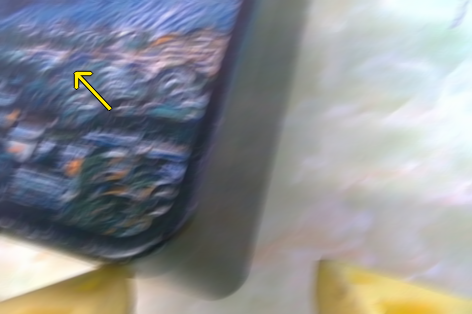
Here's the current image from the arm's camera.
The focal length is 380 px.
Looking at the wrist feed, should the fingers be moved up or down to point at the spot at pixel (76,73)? Up
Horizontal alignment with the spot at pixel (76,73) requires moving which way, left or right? Left
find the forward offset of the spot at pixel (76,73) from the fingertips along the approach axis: 2.3 cm
